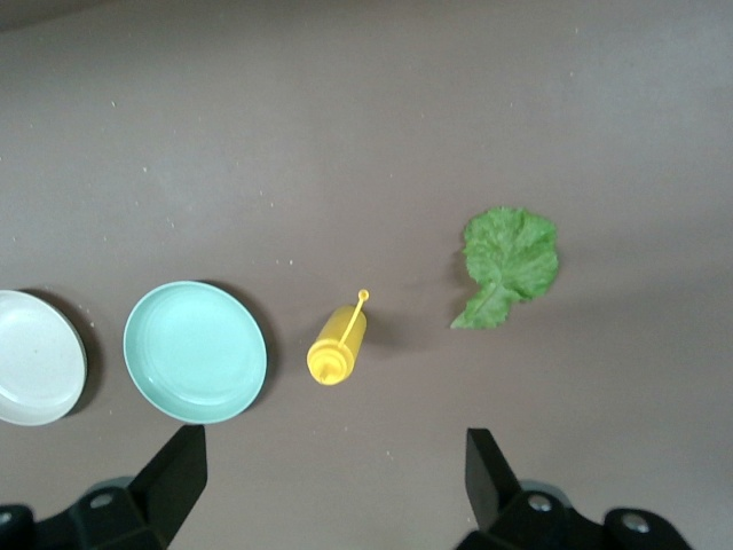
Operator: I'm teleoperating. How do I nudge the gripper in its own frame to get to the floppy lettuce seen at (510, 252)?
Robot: 186mm to the right / 45mm up / 382mm forward
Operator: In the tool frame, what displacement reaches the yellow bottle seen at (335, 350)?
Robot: 20mm to the left / 43mm down / 269mm forward
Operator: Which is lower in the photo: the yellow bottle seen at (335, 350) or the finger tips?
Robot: the finger tips
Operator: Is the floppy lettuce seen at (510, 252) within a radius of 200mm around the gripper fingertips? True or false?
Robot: false
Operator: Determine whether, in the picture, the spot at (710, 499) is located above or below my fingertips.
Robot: below
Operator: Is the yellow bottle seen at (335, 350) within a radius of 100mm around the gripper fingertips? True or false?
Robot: false
